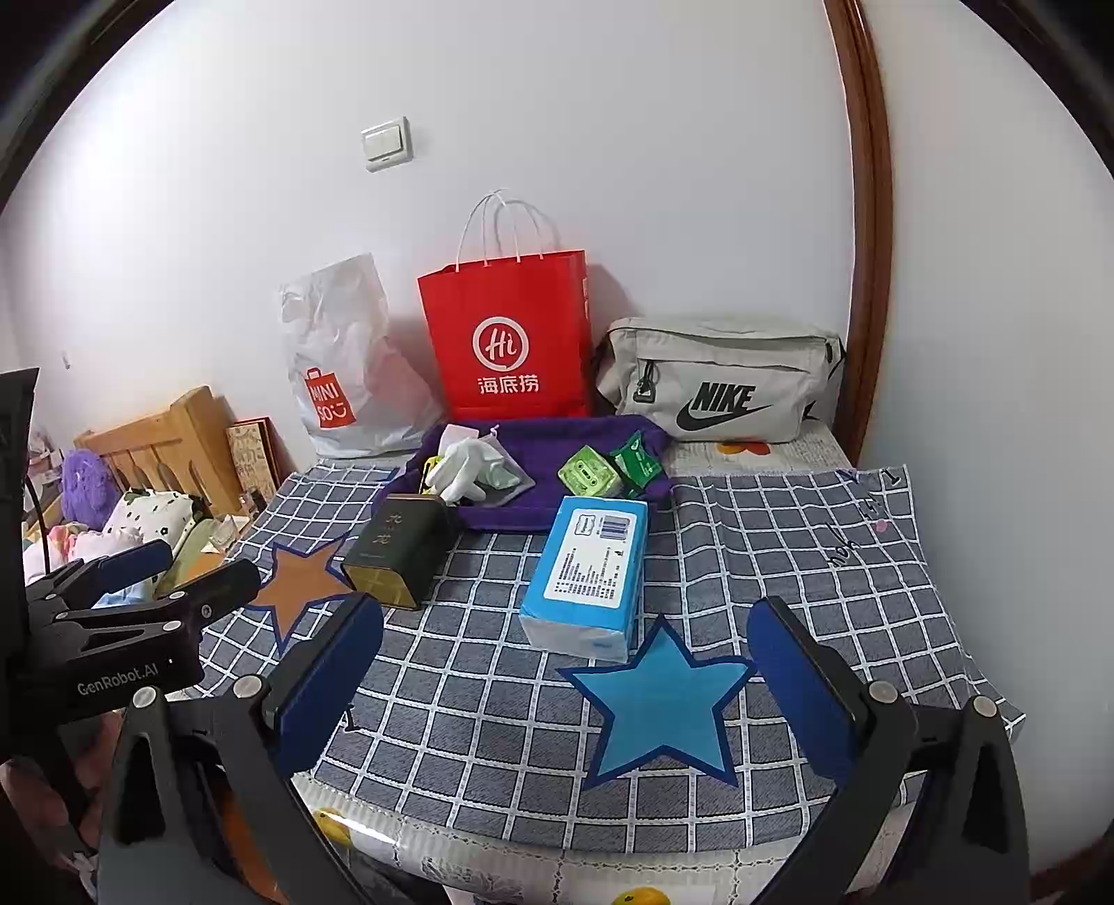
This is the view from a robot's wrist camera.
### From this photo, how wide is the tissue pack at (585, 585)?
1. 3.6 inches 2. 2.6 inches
1. 3.6 inches

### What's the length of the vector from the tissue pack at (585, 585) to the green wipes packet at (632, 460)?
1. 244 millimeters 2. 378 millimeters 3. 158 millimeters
1. 244 millimeters

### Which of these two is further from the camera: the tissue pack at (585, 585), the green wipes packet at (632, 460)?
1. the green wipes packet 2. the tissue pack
1. the green wipes packet

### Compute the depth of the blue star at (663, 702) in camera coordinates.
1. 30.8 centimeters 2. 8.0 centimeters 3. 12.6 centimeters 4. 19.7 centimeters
1. 30.8 centimeters

